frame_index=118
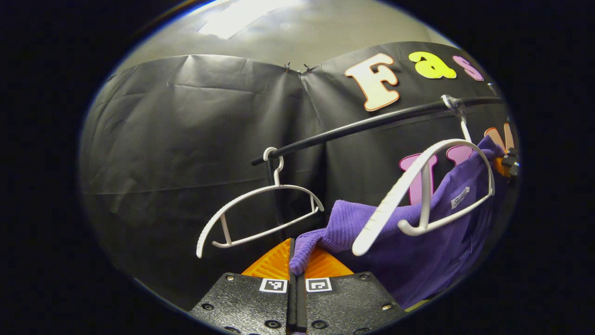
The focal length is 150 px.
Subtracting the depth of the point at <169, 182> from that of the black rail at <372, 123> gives -7.6 cm.
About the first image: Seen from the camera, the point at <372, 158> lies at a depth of 53.3 cm.
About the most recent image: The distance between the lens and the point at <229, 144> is 38.8 cm.
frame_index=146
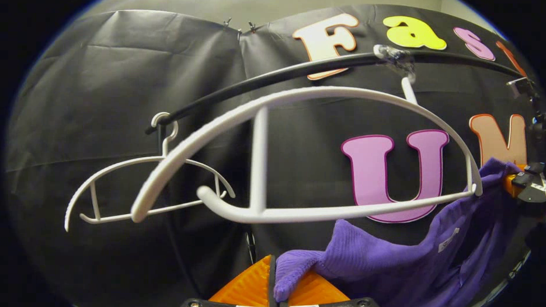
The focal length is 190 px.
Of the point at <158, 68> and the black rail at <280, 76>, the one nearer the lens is the black rail at <280, 76>.
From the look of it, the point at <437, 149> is 36.2 cm from the camera.
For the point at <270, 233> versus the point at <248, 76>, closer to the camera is the point at <270, 233>.
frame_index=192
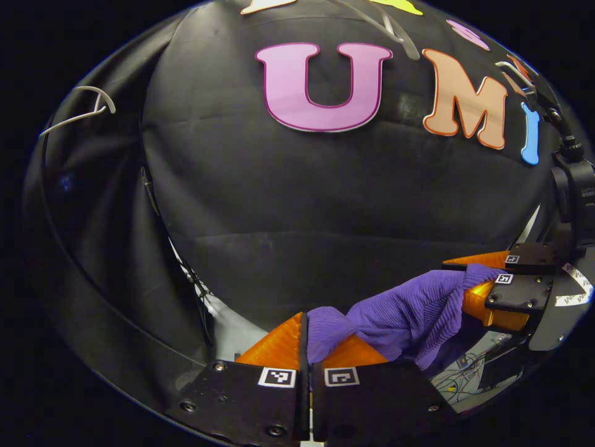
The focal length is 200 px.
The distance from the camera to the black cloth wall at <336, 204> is 45.6 cm.
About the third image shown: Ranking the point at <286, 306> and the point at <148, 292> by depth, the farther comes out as the point at <286, 306>.
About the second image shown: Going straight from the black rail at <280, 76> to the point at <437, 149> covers 47.1 cm.
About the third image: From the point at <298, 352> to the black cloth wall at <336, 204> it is 40.4 cm.
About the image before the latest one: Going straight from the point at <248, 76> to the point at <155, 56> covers 40.0 cm.
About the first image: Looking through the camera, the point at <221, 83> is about 41.3 cm away.
